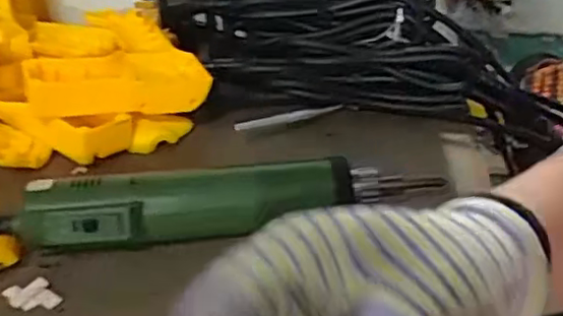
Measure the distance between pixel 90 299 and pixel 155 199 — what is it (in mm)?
62

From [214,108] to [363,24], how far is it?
137 millimetres

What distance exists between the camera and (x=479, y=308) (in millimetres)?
207

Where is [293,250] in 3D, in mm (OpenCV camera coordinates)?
(4, 29, 208)

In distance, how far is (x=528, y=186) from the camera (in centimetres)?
29.0

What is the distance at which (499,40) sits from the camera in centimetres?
245.5

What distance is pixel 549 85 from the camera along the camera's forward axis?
1.213 meters

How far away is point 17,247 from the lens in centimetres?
37.0

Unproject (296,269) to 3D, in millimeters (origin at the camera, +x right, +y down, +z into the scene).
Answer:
(5, 34, 204)

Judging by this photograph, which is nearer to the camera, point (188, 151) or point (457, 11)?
point (188, 151)

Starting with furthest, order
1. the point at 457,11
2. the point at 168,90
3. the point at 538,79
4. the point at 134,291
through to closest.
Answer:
the point at 457,11
the point at 538,79
the point at 168,90
the point at 134,291

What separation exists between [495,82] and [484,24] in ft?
7.151

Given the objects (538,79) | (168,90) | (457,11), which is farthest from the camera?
(457,11)

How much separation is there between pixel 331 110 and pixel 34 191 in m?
0.230

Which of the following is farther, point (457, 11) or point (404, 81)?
point (457, 11)

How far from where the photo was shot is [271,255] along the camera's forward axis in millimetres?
206

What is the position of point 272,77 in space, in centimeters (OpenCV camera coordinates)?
(-0.6, -6.3, 51.3)

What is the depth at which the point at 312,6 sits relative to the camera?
53.4cm

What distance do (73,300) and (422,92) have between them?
0.296 meters

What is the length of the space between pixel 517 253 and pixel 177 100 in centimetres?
28.9

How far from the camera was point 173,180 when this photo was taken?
382mm

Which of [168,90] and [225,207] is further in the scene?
[168,90]

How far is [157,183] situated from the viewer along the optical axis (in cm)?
38.0
